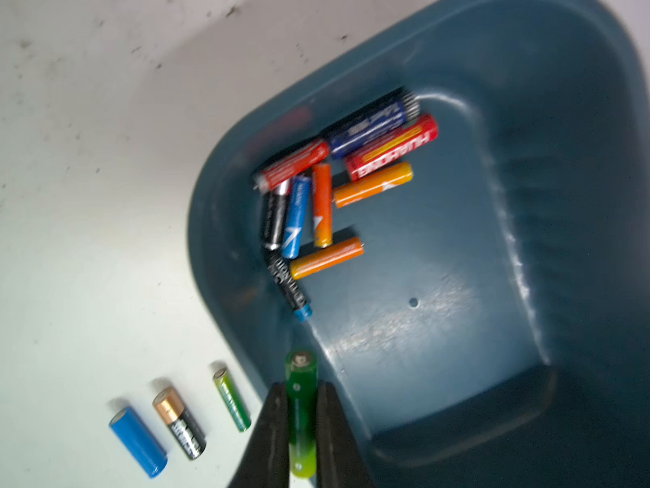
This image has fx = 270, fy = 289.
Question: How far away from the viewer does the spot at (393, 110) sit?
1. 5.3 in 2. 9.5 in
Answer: 1. 5.3 in

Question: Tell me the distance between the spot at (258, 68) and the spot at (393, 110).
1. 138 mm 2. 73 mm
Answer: 2. 73 mm

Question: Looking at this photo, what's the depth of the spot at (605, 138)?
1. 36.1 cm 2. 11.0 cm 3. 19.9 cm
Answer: 2. 11.0 cm

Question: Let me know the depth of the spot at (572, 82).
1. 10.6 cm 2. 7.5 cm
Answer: 1. 10.6 cm

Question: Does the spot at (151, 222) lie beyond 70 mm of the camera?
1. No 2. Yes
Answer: 2. Yes

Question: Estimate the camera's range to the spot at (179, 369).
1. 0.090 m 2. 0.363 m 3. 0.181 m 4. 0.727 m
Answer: 3. 0.181 m

